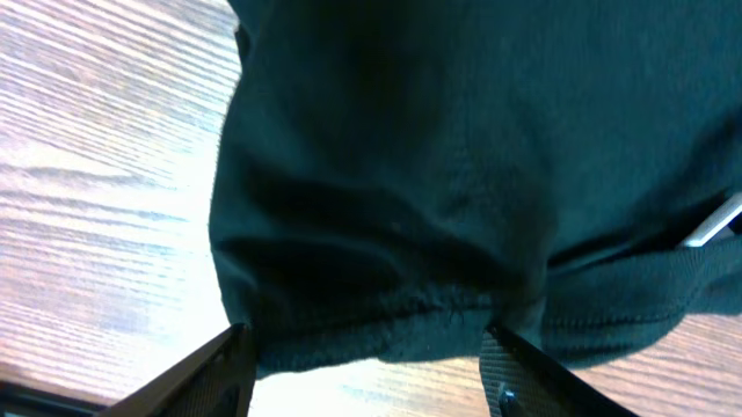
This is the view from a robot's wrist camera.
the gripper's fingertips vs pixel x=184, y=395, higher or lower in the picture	higher
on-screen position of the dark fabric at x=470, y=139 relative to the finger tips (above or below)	above
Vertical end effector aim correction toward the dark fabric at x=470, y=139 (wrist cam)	up
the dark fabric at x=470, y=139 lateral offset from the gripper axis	right: 0.04 m
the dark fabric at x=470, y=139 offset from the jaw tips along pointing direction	0.08 m
